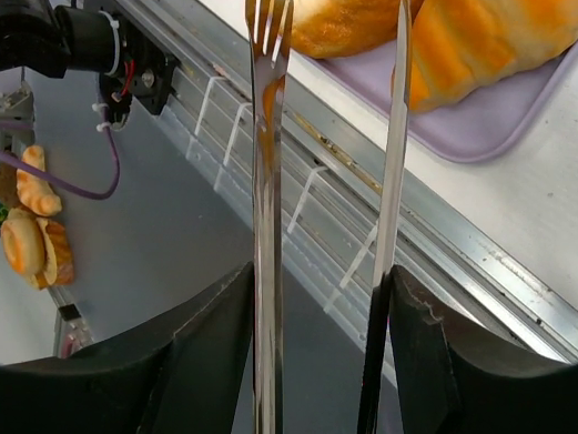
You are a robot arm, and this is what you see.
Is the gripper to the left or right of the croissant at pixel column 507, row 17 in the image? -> Left.
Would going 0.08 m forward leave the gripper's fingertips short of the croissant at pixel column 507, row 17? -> Yes.
